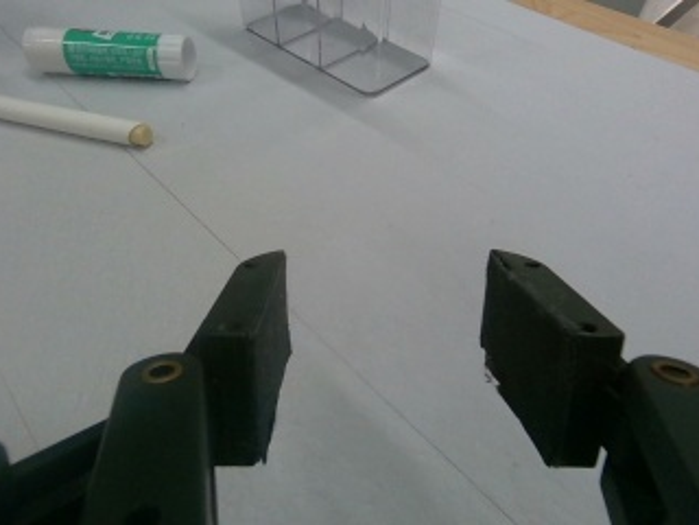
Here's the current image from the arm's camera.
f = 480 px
<question>Depth ordering question: the long white stick at (29, 112) in front of the surface at (252, 388) relative to the camera? Return JSON.</question>
<answer>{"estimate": false}</answer>
<question>When you look at this picture and think about how far things are from the camera, which would you say is nearer, the surface at (276, 121) or the surface at (206, 228)? Return JSON.</question>
<answer>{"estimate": "surface at (206, 228)"}</answer>
<question>Depth check: is the surface at (427, 226) in front of the surface at (105, 412) from the camera's point of view? Return JSON.</question>
<answer>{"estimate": false}</answer>
<question>what is distance of the surface at (634, 68) to the camera
(Unit: m) Return JSON.</question>
<answer>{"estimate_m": 0.302}</answer>
<question>I'd like the distance from the camera to the surface at (60, 412). (Unit: m) Return JSON.</question>
<answer>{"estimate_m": 0.156}</answer>
